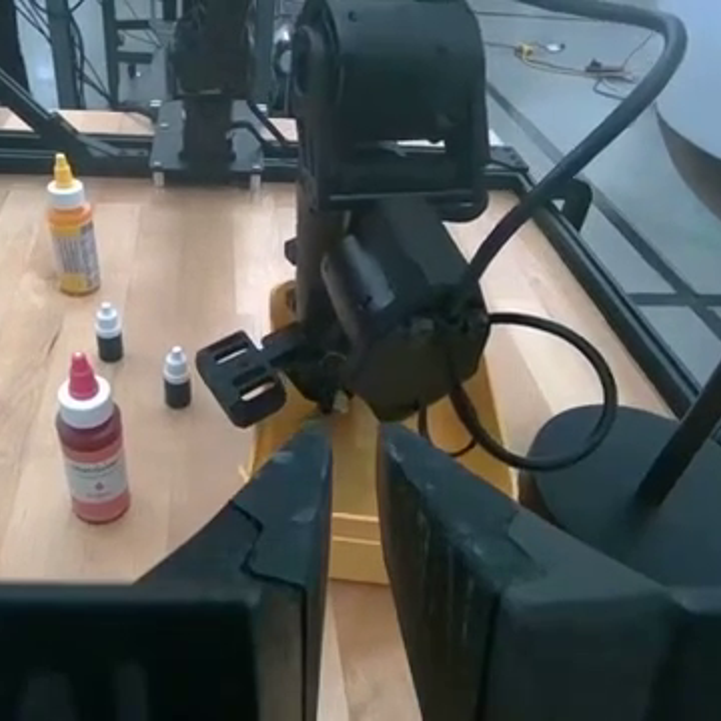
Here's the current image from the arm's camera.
If this photo were printed and then turned round through a full circle, which side would the bottle near column 91, row 429 be on, left or right?
Answer: left
Moving sideways at a steady speed, the bottle near column 91, row 429 would exit the picture quickest by heading which way, right or left?
Answer: left
